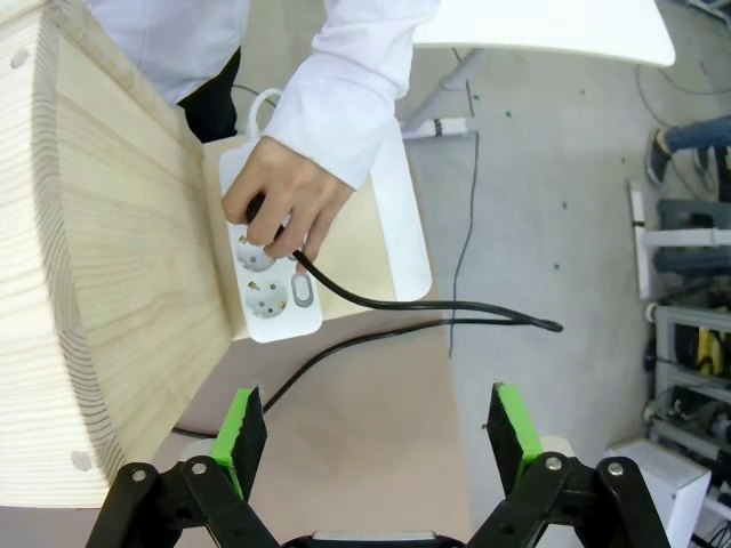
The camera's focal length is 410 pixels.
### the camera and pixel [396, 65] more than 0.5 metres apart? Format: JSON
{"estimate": false}

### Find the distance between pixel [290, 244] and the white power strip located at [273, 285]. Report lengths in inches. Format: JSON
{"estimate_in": 3.0}

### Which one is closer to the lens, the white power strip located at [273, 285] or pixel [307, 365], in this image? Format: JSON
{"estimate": "white power strip located at [273, 285]"}

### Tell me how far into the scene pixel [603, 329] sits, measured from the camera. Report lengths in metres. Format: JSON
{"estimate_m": 1.551}

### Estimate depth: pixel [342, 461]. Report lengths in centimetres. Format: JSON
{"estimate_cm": 47.3}

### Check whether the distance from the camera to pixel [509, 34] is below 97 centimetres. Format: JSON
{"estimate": true}

